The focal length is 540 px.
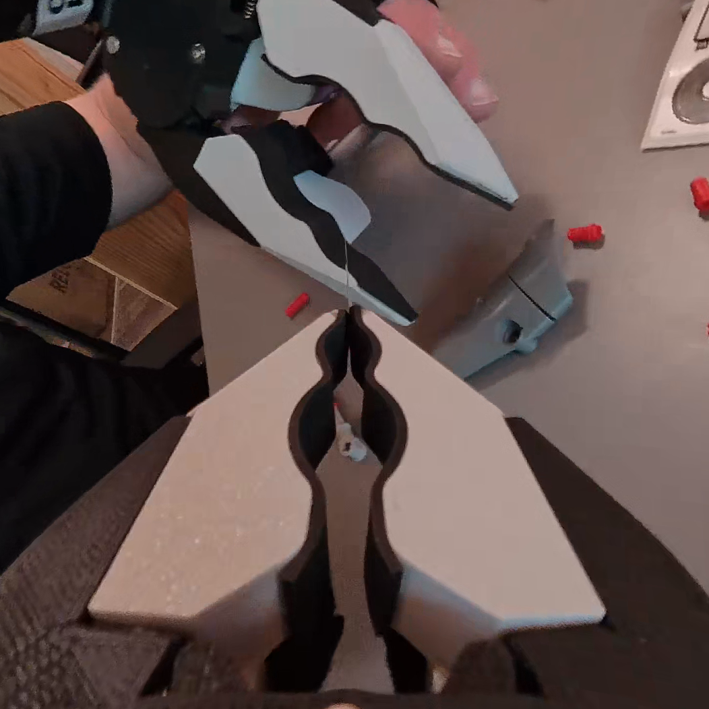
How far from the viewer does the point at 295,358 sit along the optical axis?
0.110 meters

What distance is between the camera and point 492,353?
0.185m

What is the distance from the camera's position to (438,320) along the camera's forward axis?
0.717 feet

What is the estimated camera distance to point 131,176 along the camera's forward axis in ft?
1.508

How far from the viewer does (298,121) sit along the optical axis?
1.301 feet

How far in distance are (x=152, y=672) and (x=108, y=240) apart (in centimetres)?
89.3

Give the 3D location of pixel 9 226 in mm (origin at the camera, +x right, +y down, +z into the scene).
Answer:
(-255, -95, 400)

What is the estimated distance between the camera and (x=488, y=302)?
18.6 cm

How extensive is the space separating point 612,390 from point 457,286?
79mm

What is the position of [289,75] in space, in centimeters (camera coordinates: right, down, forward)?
(-2.1, -9.0, 17.7)

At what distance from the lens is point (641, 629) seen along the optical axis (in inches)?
2.46

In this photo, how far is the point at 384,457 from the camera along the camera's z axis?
108mm

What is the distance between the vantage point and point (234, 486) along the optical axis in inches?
3.16

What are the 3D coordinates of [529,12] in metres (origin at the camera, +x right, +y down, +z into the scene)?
(0.085, -0.166, 0.267)
